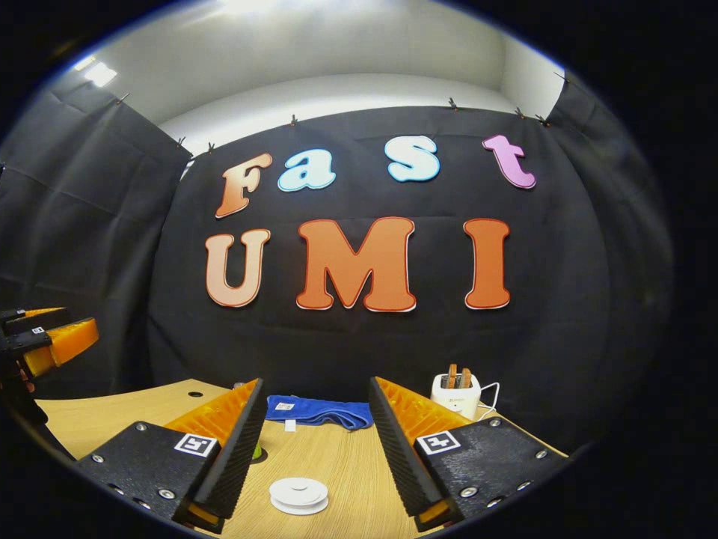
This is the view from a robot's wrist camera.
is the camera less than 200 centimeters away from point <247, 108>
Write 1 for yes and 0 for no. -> 1
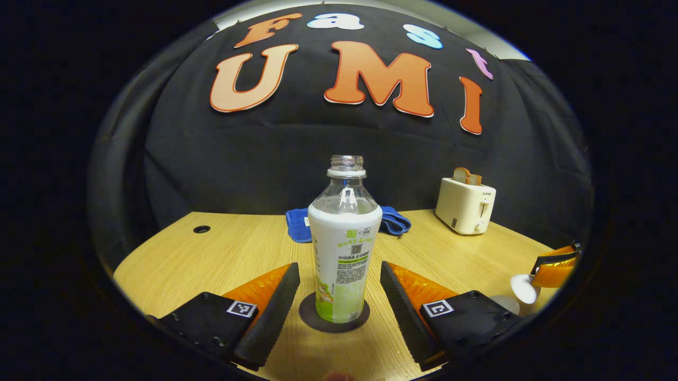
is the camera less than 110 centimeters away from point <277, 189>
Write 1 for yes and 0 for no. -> 1
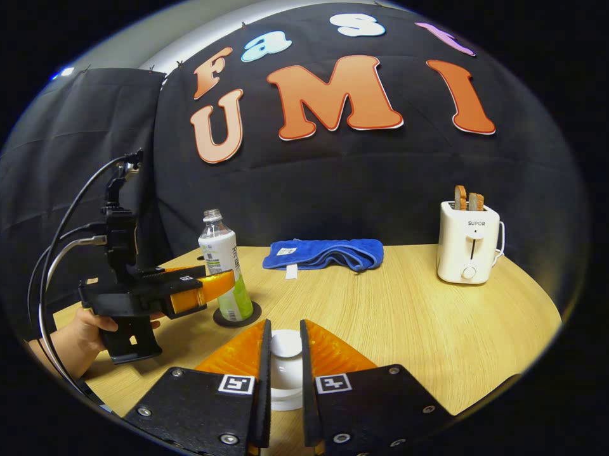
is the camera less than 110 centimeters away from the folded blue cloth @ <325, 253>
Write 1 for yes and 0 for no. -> 1
